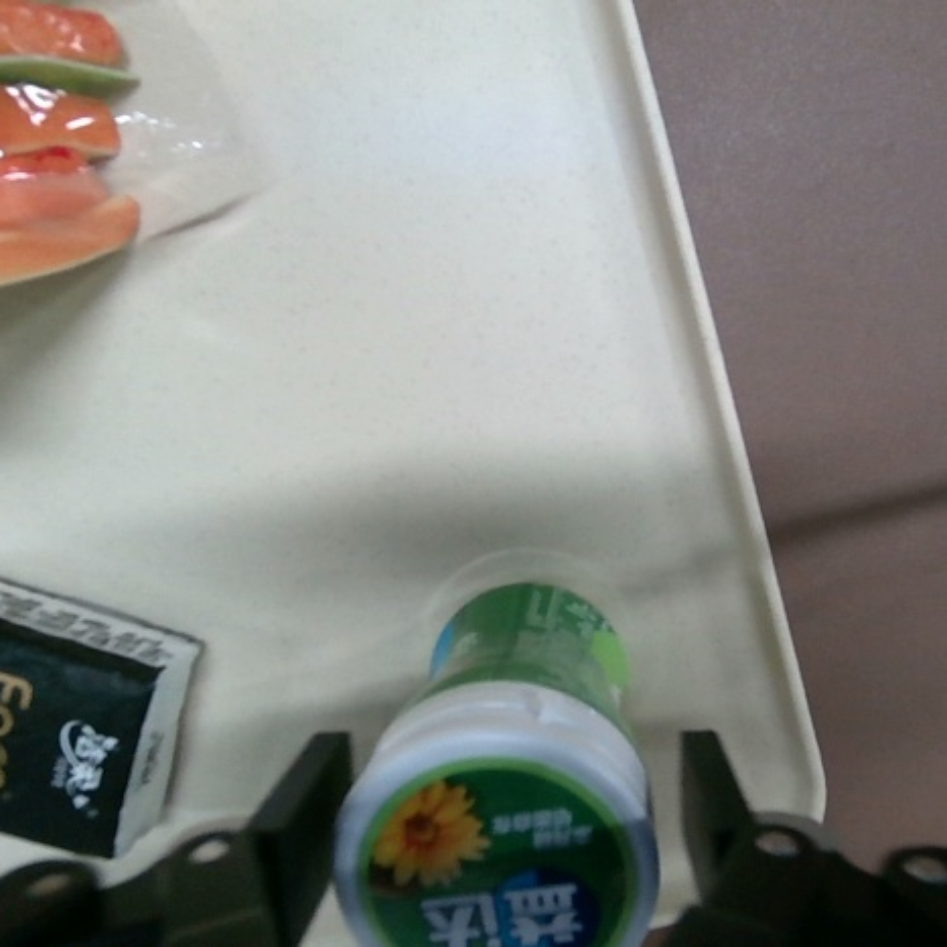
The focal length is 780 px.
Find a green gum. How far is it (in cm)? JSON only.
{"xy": [512, 812], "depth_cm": 12.3}
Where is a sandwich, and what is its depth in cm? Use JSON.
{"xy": [23, 144], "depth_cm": 15.7}
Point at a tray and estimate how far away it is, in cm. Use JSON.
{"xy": [420, 366], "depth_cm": 19.3}
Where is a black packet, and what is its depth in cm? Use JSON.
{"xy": [35, 729], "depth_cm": 18.2}
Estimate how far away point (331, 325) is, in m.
0.19
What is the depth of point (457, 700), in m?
0.13
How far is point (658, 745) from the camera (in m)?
0.21
